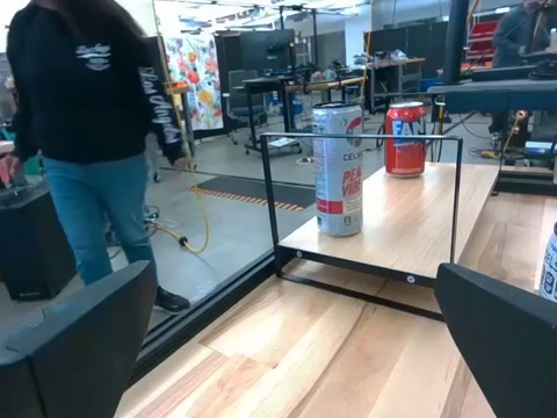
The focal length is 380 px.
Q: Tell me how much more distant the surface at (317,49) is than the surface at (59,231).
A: 8.1 feet
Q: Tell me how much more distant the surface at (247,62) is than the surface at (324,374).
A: 14.5 feet
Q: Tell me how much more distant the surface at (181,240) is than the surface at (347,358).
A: 7.8 feet
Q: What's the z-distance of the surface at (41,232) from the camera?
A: 6.7 feet
